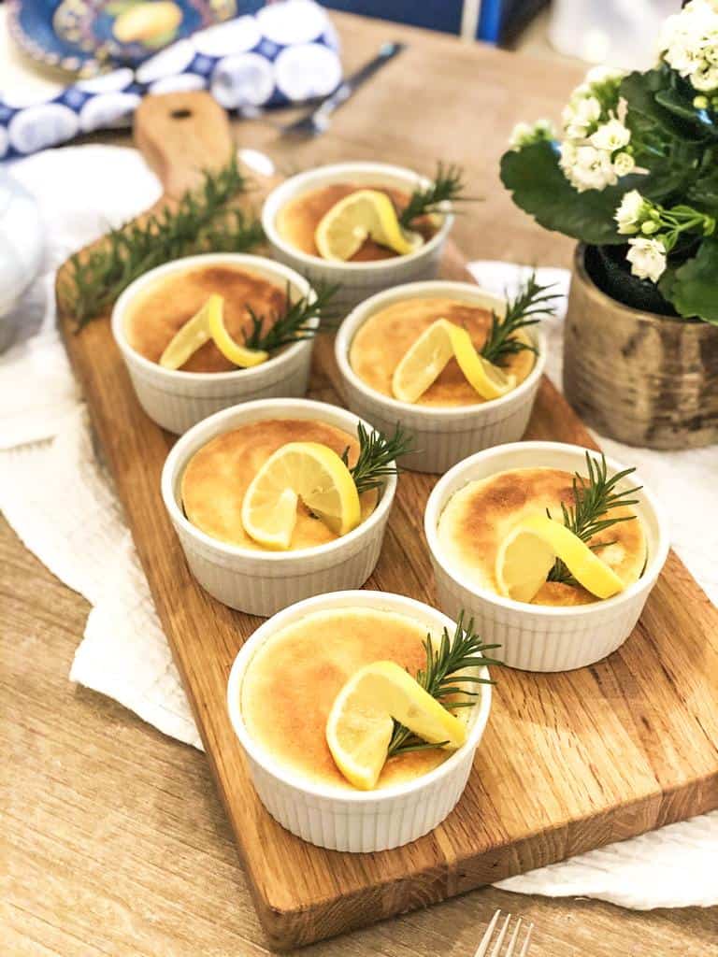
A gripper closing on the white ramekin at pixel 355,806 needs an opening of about 3.4 inches.
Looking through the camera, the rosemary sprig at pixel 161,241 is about 34.2 inches away.
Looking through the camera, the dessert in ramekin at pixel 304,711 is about 23.7 inches away.
